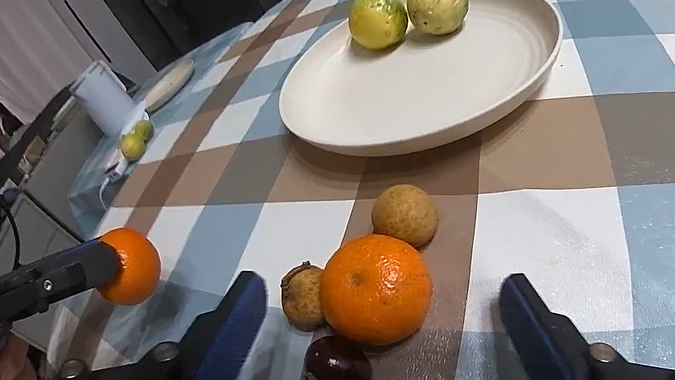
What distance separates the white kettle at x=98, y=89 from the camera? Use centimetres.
Roughly 84.9 centimetres.
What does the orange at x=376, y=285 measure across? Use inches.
I'd say 1.6 inches.
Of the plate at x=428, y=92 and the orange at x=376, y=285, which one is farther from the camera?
the plate
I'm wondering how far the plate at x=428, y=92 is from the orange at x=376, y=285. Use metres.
About 0.145 metres, straight-line.
